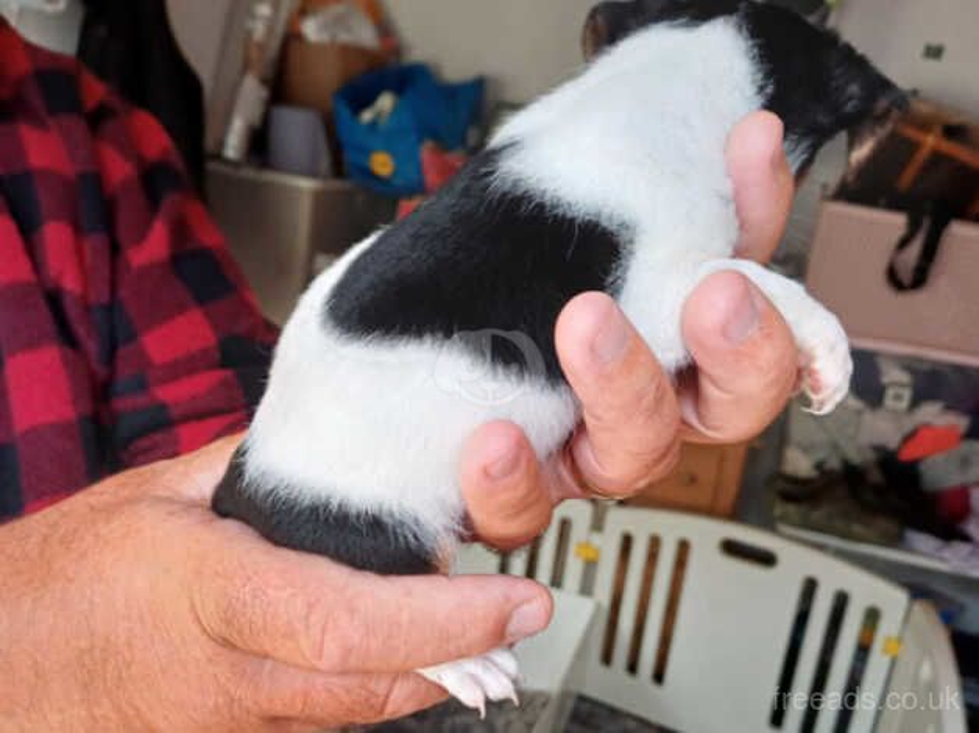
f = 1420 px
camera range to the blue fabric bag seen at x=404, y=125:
10.4 feet
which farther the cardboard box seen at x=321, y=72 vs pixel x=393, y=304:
the cardboard box seen at x=321, y=72
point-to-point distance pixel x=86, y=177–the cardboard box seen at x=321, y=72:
3.9 feet
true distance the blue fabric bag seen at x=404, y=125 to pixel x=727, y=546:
3.8 feet
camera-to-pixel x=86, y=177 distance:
7.3 feet
